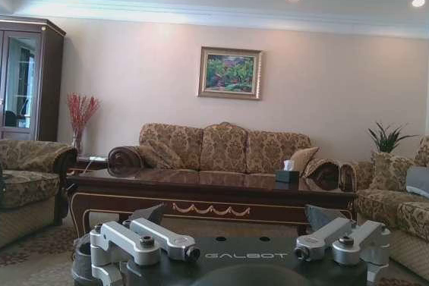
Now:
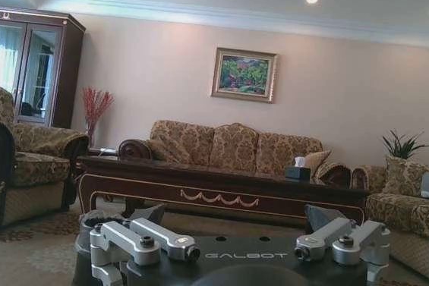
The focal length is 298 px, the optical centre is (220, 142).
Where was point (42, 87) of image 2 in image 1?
[24, 96]
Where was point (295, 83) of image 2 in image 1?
[281, 79]
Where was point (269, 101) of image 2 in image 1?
[257, 98]
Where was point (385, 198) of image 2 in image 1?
[372, 195]
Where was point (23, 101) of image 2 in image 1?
[6, 110]
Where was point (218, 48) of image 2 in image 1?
[202, 48]
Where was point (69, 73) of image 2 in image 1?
[52, 80]
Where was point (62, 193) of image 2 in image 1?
[54, 207]
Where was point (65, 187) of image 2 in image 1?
[56, 201]
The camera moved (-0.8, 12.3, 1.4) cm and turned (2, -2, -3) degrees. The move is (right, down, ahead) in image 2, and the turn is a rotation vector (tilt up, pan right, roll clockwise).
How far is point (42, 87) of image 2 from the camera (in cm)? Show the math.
Match in image 1: (24, 96)
Lens distortion: small
Corrected for the turn = (24, 96) rotated by (-2, 2, 3) degrees = (42, 98)
Disparity in y = 98 - 87 = 11 px
Pixels from centre = 98 - 142 = -44 px
Depth = (focal length * move down - pixels from centre * move ahead) / disparity = (298 * 12.3 - (-44) * 1.4) / 11 = (3665.4 - (-61.6)) / 11 = 3727 / 11 = 338.8 cm
